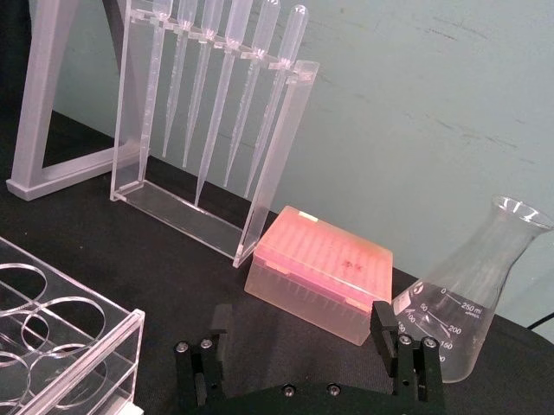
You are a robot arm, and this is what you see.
the spot at column 294, row 157 z-depth: 704 mm.
the spot at column 474, row 273 z-depth: 252 mm.
the spot at column 104, row 118 z-depth: 824 mm.
the spot at column 162, row 277 z-depth: 286 mm.
the spot at column 449, row 189 z-depth: 629 mm.
